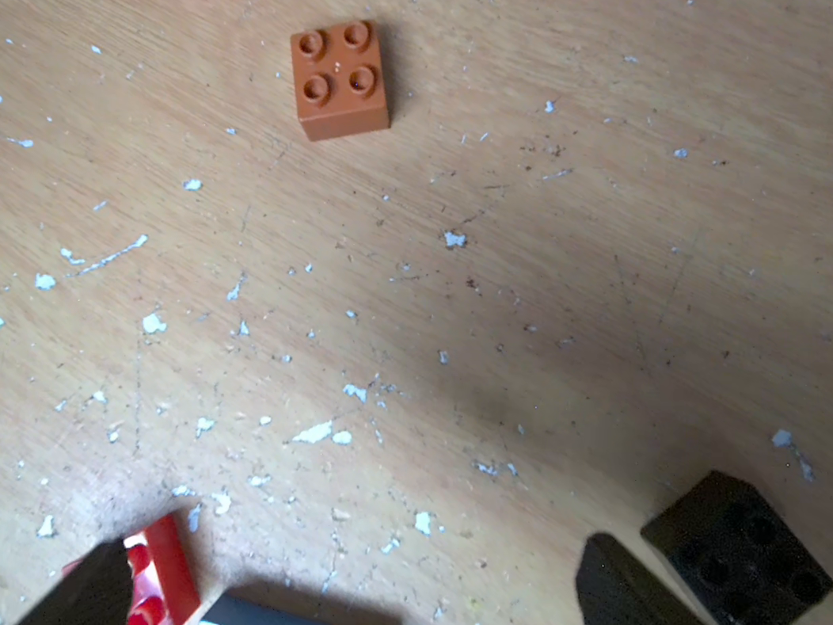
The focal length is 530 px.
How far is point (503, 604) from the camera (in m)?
0.172
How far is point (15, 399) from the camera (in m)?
0.207
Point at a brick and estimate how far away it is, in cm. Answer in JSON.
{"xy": [339, 62], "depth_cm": 18.8}
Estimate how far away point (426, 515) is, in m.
0.179
